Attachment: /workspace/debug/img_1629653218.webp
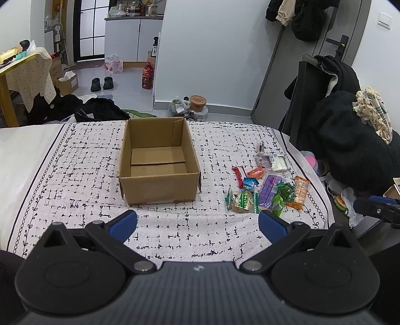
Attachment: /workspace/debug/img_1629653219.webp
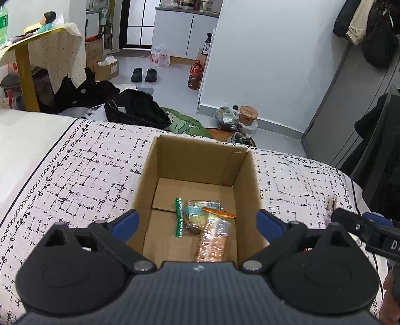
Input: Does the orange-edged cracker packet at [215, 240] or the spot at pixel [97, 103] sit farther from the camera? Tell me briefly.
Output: Looks like the spot at pixel [97, 103].
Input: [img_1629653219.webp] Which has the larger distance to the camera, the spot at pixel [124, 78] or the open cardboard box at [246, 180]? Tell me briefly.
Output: I'd go with the spot at pixel [124, 78].
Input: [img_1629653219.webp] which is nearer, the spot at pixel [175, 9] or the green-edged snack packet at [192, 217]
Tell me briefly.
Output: the green-edged snack packet at [192, 217]
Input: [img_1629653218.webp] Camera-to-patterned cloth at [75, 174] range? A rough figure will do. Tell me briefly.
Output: Roughly 0.40 meters from the viewpoint.
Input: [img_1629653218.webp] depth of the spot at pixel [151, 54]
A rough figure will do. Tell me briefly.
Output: Close to 1.50 meters.
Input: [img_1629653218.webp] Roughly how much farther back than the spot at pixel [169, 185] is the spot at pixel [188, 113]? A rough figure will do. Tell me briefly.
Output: Depth difference is 1.06 meters.
